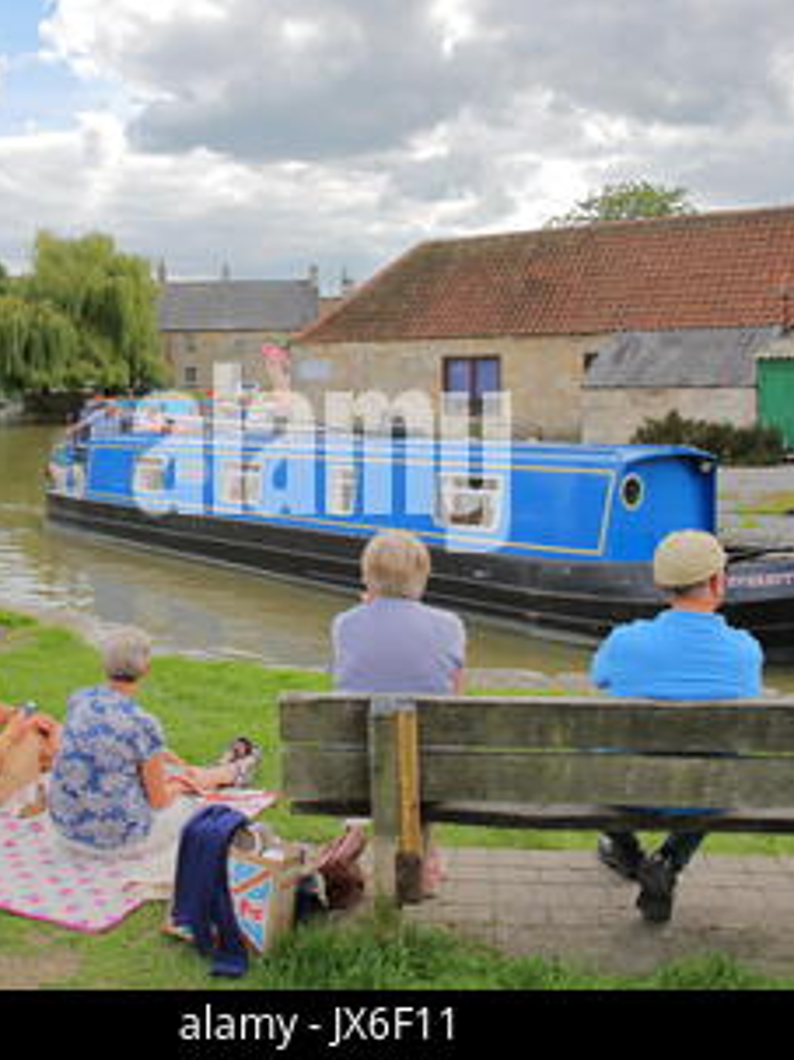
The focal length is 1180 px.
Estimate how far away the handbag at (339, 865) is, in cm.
383.6
